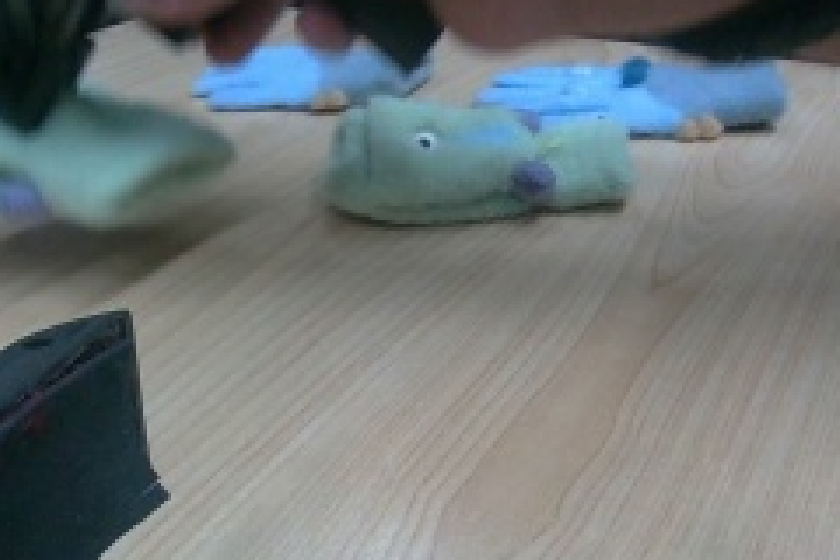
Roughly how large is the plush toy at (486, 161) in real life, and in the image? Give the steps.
Physical size ≈ 11.0 cm
Edges: (330, 161), (628, 161)
Size in pixels = 628 - 330 = 298 px
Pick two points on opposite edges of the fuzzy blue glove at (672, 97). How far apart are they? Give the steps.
Physical size ≈ 13.5 cm
Edges: (488, 88), (785, 104)
Size in pixels = sqrt((785 - 488)^2 + (104 - 88)^2) = 297 px
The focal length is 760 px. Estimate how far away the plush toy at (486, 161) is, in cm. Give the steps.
Distance = focal length * physical size / size in pixels = 760 * 11.0 / 298 = 28.1 cm
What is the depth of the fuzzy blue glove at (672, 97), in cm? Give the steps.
Distance = focal length * physical size / size in pixels = 760 * 13.5 / 297 = 34.5 cm
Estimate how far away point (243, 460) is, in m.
0.185
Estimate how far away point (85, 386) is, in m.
0.084
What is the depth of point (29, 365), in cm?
8.0
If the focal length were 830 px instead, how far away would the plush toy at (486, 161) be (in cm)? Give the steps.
Distance = focal length * physical size / size in pixels = 830 * 11.0 / 298 = 30.6 cm
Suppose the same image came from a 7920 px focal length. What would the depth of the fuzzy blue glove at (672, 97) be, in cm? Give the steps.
Distance = focal length * physical size / size in pixels = 7920 * 13.5 / 297 = 360.0 cm
